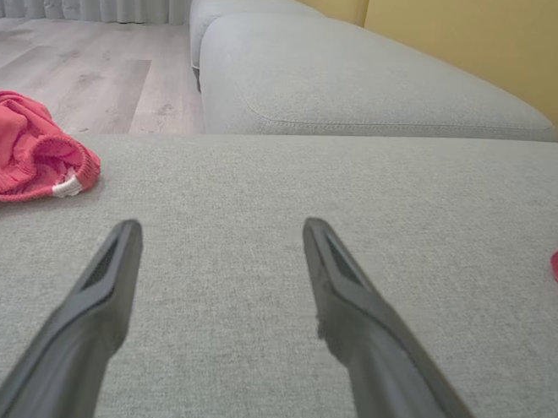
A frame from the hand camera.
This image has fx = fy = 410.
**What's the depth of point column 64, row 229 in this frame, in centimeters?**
That's 25.6 cm.

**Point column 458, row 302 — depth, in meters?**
0.245 m from the camera.

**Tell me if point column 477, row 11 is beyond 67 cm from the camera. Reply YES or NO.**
YES

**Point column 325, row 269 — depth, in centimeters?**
The depth is 9.1 cm.

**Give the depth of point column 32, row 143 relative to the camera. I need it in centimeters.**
It's about 27.9 cm away.

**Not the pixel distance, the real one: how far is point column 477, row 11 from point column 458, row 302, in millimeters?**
Around 1009 mm.

